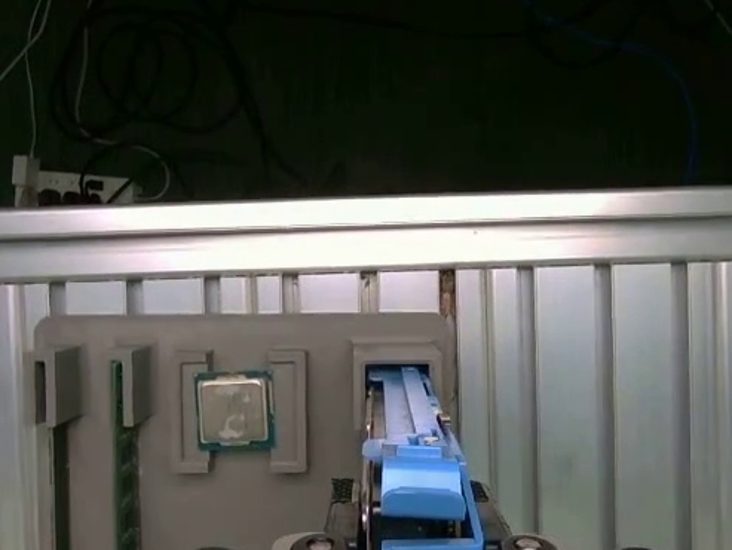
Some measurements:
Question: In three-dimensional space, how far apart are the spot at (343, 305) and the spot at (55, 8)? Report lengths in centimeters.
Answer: The distance is about 117.3 centimeters.

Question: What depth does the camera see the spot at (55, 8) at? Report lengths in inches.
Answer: Approximately 45.5 inches.

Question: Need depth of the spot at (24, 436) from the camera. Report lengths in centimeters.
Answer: 30.4 centimeters, roughly.

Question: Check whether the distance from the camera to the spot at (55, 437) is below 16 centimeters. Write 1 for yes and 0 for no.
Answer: 0

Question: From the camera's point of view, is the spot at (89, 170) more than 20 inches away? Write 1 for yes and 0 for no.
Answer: 1

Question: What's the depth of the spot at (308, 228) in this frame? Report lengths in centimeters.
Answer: Roughly 30.0 centimeters.

